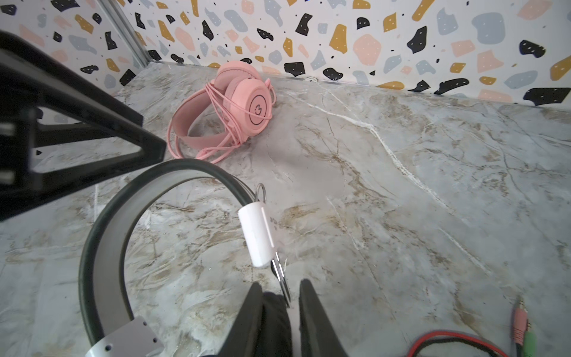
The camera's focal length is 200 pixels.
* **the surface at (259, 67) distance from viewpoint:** 563 millimetres.
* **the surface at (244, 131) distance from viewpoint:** 373 millimetres.
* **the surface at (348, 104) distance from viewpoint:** 433 millimetres.
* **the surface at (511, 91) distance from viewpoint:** 391 millimetres.
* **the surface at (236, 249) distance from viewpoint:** 302 millimetres.
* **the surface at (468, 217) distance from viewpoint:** 284 millimetres.
